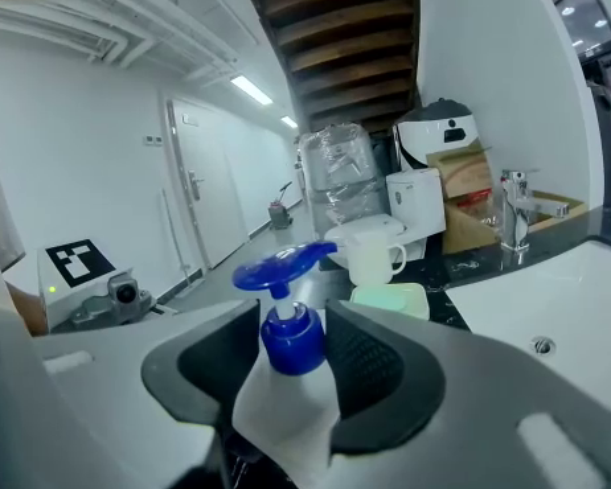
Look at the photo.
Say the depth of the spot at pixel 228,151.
2.57 metres
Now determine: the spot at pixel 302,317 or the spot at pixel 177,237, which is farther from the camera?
the spot at pixel 177,237
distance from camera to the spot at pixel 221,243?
2.33 metres
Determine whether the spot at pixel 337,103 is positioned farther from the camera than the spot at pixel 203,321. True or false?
true
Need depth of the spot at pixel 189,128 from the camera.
1.82 metres
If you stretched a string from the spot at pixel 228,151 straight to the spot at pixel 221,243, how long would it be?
1.37 metres
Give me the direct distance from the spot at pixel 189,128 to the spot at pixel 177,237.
1.26 metres
